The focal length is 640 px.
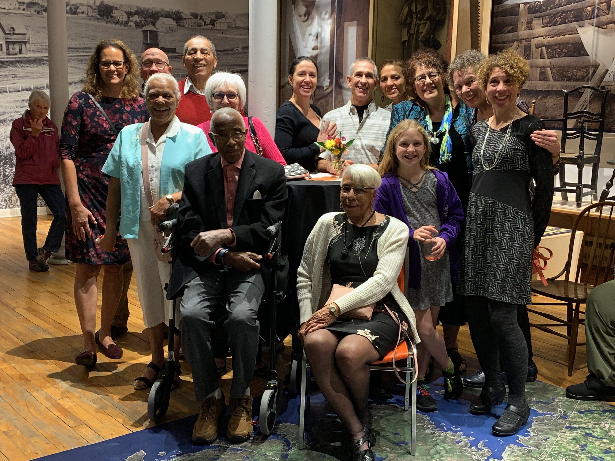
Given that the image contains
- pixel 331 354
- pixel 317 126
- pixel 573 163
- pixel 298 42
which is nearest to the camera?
pixel 331 354

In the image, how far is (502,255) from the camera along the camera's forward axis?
3.09 m

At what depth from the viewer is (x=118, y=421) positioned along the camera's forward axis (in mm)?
3160

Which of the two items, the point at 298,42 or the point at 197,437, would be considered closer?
the point at 197,437

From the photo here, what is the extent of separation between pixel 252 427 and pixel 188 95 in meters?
2.15

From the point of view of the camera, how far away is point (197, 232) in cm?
304

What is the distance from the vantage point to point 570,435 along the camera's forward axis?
308 centimetres

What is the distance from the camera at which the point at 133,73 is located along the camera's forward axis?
3865 mm

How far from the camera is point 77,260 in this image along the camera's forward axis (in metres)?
3.77

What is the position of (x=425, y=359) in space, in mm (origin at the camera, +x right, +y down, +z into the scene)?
(615, 671, 3322)

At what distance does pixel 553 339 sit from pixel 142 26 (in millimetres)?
7556

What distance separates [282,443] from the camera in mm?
2963

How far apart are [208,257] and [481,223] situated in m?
1.34

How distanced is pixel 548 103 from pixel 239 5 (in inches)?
206

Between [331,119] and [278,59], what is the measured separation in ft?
15.7

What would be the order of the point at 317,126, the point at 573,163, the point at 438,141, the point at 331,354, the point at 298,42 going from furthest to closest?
1. the point at 298,42
2. the point at 573,163
3. the point at 317,126
4. the point at 438,141
5. the point at 331,354

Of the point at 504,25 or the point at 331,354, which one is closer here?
the point at 331,354

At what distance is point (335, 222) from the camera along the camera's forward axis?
10.1ft

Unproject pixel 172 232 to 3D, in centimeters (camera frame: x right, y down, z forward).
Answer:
(-65, 1, 309)

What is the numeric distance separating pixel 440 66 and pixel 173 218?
165 cm

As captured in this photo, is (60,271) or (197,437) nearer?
(197,437)

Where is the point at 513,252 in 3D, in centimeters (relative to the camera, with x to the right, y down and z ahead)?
(99, 11, 307)

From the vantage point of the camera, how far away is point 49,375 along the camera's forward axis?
3730 mm
